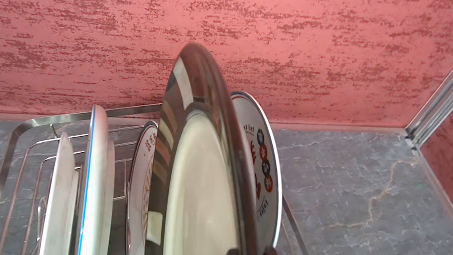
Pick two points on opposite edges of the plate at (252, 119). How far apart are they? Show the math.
Actual span ~ 14.3 cm
Edge pixels: (248, 94), (277, 242)
Span in the image = sqrt((277 - 248)**2 + (242 - 94)**2) = 151 px
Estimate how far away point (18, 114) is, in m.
0.49
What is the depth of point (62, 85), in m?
0.47
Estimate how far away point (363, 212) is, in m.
0.45
